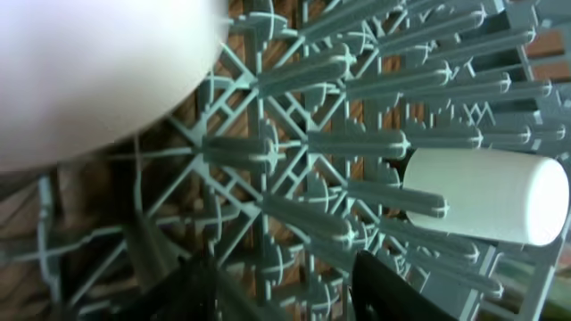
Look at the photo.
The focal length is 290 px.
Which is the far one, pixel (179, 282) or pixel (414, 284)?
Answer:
pixel (414, 284)
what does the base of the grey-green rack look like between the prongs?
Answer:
It's an open lattice of crisscrossing diagonal and straight bars.
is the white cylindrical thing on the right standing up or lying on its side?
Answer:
lying on its side
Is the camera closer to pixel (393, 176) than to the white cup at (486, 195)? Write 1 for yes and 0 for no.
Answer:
0
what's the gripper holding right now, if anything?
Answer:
nothing that I can see
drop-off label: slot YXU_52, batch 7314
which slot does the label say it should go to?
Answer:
The label says slot YXU_52.
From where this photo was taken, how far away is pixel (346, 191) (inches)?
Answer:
8.5 inches
